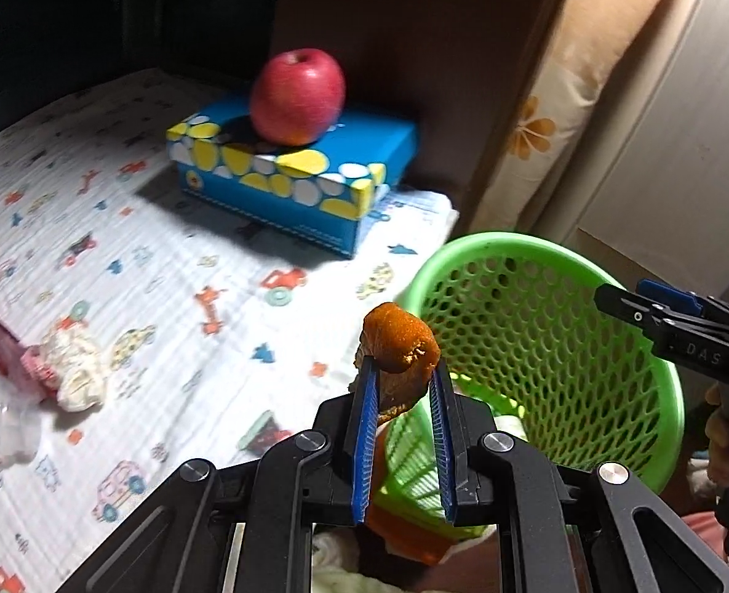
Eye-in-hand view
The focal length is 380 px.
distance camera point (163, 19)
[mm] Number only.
563
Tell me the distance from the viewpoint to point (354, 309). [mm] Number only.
316
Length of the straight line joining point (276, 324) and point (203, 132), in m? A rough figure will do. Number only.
0.20
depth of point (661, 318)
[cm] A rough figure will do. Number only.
16
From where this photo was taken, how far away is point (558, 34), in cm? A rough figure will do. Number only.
46
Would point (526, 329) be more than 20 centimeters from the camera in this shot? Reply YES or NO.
YES.
